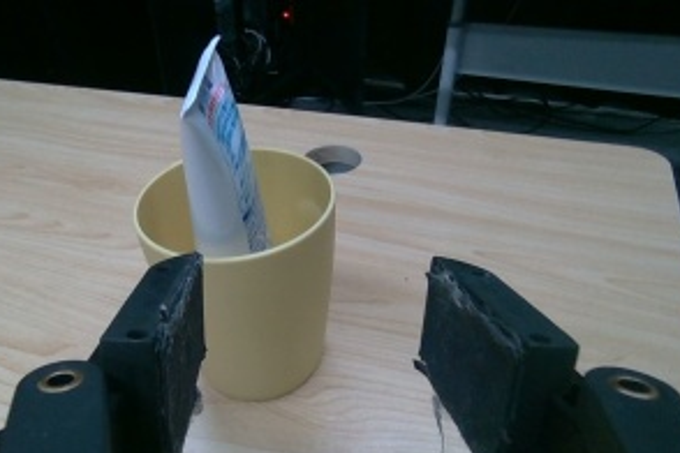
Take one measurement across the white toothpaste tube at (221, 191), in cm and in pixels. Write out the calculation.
True size ≈ 6.6 cm
Endpoints: (195, 71), (236, 256)
Apparent size = √((236 - 195)² + (256 - 71)²) = 189 px
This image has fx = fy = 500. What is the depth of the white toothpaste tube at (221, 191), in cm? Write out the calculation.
Depth = focal length × true size / apparent size = 500 × 6.6 / 189 = 17.5 cm
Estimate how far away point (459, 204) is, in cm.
36.4
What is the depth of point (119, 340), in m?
0.070
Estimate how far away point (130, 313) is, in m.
0.078
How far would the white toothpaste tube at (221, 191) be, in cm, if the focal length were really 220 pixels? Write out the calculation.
Depth = focal length × true size / apparent size = 220 × 6.6 / 189 = 7.7 cm
